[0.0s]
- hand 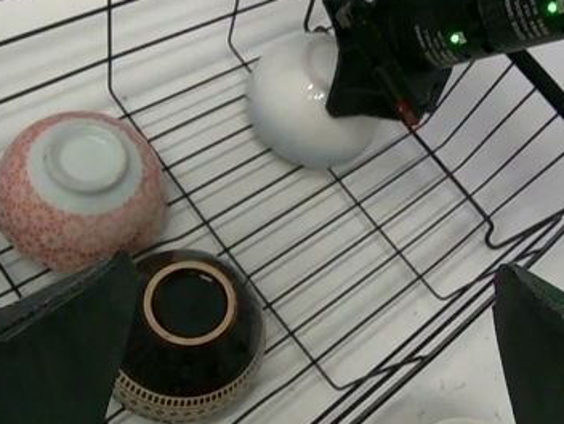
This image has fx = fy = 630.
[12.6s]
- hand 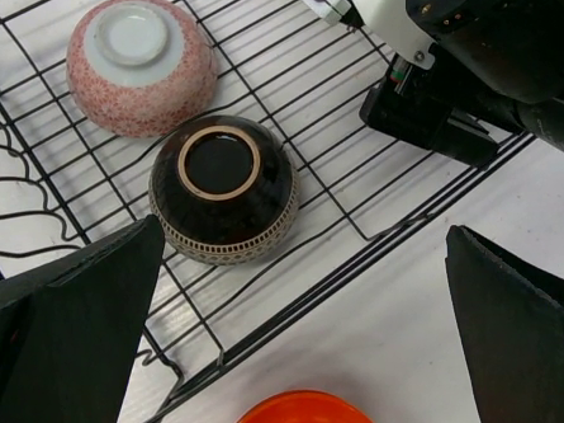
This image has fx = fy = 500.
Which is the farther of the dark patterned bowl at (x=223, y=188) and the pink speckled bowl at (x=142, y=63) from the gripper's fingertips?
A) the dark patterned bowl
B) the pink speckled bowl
B)
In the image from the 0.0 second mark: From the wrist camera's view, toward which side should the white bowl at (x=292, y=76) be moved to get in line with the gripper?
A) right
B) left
A)
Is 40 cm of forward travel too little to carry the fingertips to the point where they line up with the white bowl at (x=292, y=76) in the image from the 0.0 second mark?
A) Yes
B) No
B)
